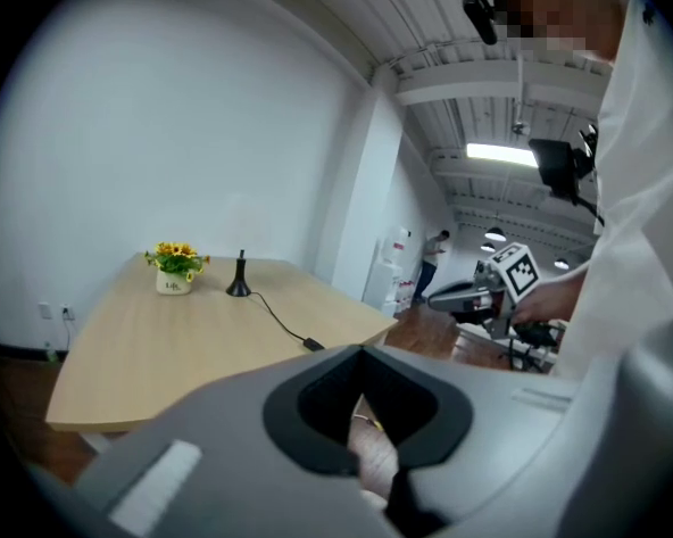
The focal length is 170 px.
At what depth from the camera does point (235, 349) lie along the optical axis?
34.1 centimetres

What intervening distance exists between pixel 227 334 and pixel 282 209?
0.929 m

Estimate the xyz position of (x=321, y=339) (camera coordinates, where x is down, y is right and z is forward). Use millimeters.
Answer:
(200, -45, 469)

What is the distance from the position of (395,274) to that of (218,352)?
1.665 m

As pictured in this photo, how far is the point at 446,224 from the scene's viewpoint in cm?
407.3

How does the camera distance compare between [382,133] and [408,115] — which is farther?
[408,115]

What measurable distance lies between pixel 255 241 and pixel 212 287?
537 mm

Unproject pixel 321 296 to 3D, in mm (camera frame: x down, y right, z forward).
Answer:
(125, -71, 780)

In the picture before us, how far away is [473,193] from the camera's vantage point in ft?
10.861

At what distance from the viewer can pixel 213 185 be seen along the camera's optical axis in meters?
0.770

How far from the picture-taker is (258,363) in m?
0.328

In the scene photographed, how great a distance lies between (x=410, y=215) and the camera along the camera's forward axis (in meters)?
2.517

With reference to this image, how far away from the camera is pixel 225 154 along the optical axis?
2.460 feet

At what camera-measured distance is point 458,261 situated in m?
4.274

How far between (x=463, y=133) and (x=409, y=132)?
0.866 meters

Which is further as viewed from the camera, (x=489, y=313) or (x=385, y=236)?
(x=385, y=236)

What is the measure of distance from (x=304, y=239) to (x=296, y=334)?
940 millimetres

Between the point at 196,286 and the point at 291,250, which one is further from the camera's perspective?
the point at 291,250

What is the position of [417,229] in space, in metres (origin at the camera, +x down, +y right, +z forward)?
(-0.710, 1.450, 2.814)

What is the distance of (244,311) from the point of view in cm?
49.7

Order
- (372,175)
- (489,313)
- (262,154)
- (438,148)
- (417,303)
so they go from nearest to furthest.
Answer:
(489,313)
(262,154)
(372,175)
(438,148)
(417,303)

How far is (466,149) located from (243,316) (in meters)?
2.455

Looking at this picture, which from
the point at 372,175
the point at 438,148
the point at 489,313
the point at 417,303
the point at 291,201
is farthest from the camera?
the point at 417,303
